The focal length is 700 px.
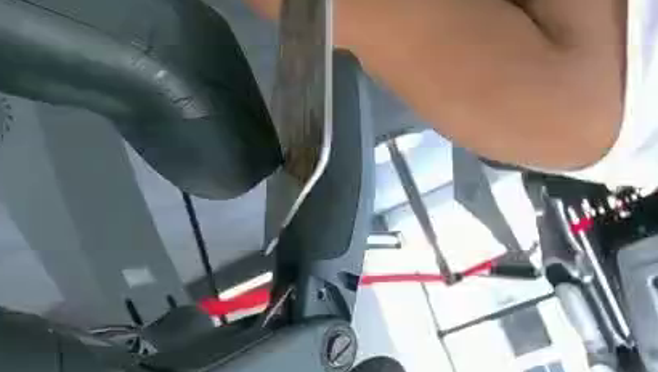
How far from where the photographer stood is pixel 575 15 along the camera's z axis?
1.919 feet

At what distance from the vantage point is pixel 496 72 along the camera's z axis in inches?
21.49

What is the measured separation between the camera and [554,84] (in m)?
0.562

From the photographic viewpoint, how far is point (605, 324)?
5.815 ft

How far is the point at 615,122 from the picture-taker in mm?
587

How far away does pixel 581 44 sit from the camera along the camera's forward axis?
57.9cm

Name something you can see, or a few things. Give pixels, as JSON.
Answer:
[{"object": "thin card", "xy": [302, 7]}]

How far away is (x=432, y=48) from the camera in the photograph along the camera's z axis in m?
0.531

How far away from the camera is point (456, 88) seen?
1.785ft
